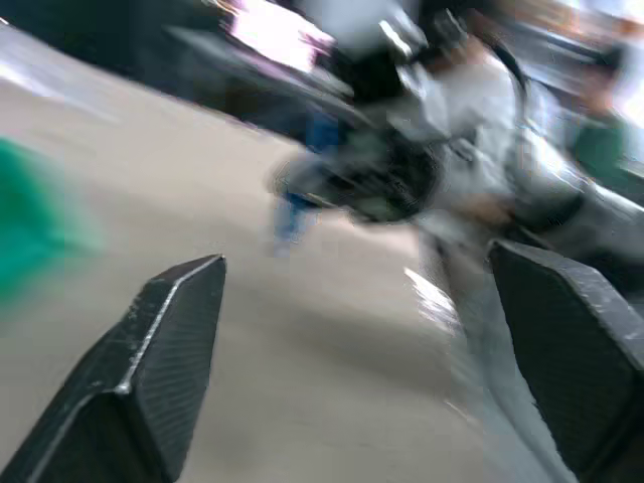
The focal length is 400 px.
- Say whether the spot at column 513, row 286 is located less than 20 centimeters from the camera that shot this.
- Yes.
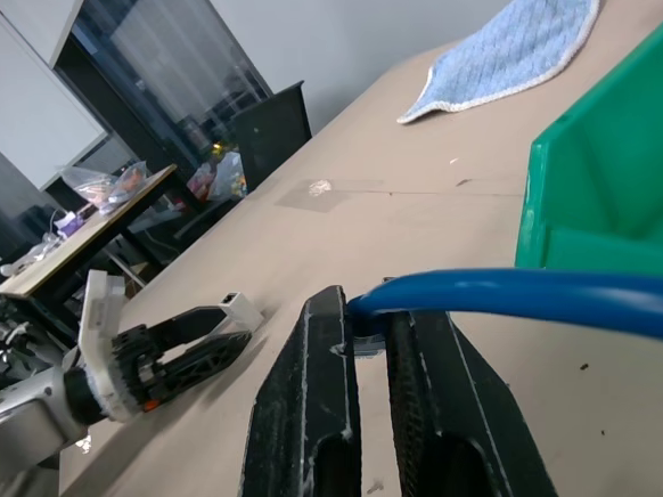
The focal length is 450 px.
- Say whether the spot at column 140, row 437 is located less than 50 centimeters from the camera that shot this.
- Yes.
